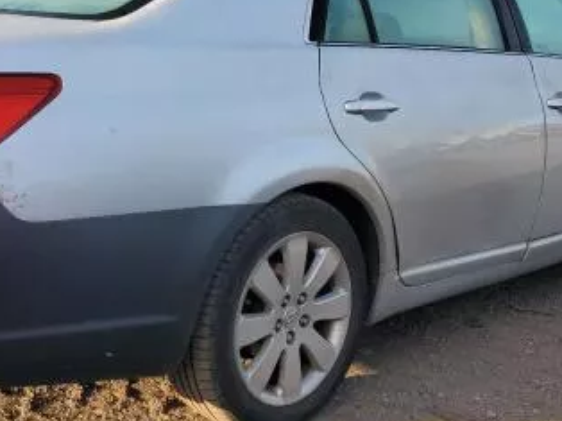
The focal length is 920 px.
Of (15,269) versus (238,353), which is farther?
(238,353)

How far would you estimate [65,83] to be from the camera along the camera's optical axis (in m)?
2.09

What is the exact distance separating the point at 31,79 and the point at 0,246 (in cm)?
39

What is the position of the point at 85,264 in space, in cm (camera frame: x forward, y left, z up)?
(213, 46, -13)

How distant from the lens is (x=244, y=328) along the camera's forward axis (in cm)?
255

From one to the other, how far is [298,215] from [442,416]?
840mm

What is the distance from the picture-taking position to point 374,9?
118 inches

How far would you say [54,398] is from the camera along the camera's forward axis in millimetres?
2870

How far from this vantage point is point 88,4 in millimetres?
2457

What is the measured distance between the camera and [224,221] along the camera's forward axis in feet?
7.78

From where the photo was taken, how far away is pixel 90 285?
7.10 feet

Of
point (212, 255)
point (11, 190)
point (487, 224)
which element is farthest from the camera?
point (487, 224)

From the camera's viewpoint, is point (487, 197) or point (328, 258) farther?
point (487, 197)

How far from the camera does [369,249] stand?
295cm

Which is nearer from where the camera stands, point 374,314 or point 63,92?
point 63,92

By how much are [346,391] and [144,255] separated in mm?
1120

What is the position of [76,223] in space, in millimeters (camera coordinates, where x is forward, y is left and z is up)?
(2093, 474, -29)

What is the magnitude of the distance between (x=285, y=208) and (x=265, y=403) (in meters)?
0.57

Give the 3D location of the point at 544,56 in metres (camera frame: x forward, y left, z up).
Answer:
(3.68, -1.03, 0.61)

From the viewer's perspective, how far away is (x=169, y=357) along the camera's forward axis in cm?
239

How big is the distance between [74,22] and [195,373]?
988 millimetres

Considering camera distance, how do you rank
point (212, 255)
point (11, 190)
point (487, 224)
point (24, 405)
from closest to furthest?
point (11, 190), point (212, 255), point (24, 405), point (487, 224)

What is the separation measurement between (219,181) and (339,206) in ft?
2.00
